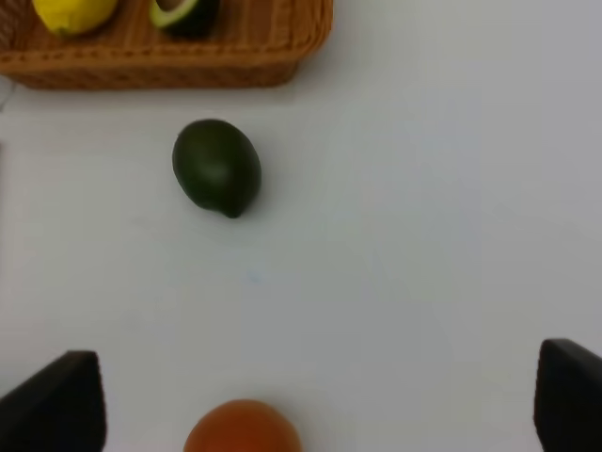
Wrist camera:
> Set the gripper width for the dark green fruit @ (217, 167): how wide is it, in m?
around 0.066m
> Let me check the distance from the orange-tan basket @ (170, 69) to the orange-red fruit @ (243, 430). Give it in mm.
around 283mm
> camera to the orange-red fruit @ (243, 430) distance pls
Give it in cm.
around 31.2cm
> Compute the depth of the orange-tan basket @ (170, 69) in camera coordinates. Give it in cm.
around 45.0cm
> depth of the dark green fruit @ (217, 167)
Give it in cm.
around 38.8cm
